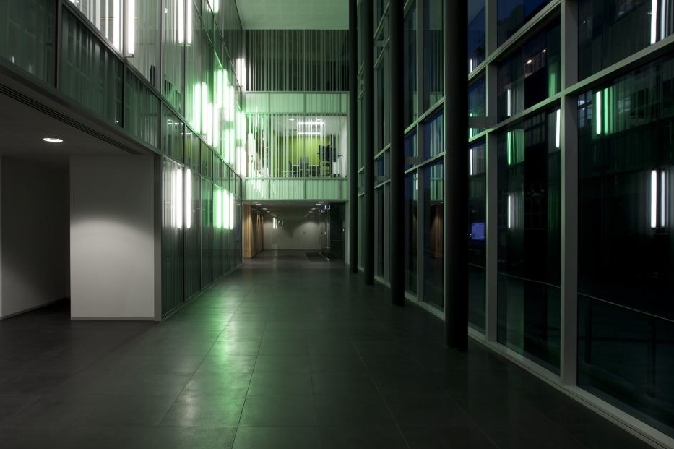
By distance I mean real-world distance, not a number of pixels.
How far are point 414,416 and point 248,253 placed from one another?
108 feet

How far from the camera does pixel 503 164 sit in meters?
8.79

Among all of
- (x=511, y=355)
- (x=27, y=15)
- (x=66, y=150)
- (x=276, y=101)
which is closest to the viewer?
(x=27, y=15)

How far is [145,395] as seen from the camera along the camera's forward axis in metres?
5.88

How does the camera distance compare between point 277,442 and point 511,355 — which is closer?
point 277,442

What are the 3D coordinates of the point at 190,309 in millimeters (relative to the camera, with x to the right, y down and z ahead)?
(-3551, 2045, 12578)

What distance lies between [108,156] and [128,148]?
1103mm

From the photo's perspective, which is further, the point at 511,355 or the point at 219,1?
the point at 219,1

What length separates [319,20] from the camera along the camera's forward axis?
2909 centimetres

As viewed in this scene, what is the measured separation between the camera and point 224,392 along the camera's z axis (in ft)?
19.9

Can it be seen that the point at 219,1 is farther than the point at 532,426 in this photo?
Yes

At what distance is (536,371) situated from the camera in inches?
281

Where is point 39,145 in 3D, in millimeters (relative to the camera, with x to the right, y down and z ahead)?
(-5360, -1422, 9288)

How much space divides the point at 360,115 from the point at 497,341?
1653 cm

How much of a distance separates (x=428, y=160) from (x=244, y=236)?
78.0ft

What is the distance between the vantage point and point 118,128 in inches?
327

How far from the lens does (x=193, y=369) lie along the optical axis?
7060 mm

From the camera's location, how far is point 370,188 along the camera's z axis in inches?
681

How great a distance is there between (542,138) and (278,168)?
77.3 feet

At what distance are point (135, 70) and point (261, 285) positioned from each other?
10.3 metres

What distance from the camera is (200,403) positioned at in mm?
5663

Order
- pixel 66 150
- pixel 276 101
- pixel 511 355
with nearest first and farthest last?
1. pixel 511 355
2. pixel 66 150
3. pixel 276 101

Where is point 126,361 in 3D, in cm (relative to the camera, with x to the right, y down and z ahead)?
(-304, 197, 740)
